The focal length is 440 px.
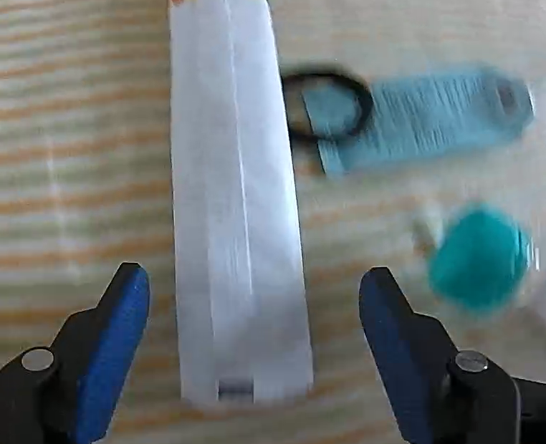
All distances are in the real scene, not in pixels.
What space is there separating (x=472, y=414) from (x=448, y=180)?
4.28 inches

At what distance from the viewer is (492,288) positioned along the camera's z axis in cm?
11.8

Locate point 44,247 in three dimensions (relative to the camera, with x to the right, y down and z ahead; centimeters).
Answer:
(-7.1, 1.0, 12.5)

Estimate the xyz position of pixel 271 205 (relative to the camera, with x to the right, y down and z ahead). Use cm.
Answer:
(0.0, -0.4, 11.9)

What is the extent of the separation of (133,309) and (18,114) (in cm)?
8.9

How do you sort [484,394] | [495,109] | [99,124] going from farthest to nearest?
[495,109] > [99,124] > [484,394]

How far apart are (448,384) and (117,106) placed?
0.132 metres

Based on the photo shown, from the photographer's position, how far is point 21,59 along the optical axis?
0.141 metres

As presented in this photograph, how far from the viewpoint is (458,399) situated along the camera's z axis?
7.7 cm

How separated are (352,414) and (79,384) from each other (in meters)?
0.090

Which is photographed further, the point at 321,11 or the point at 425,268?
the point at 321,11

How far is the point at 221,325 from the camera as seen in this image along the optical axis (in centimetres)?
11.3

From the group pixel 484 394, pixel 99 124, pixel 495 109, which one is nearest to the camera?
pixel 484 394

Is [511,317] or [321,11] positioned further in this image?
[321,11]

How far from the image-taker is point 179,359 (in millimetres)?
125

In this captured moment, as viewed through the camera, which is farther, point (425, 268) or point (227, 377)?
point (425, 268)

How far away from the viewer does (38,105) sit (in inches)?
5.41

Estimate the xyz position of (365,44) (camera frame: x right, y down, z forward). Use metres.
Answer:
(0.040, -0.074, 0.174)

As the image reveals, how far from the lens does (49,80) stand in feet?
0.462

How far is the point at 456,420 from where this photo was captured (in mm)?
73

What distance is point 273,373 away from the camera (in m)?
0.116

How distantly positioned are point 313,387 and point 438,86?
120mm

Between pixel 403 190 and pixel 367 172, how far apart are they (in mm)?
15
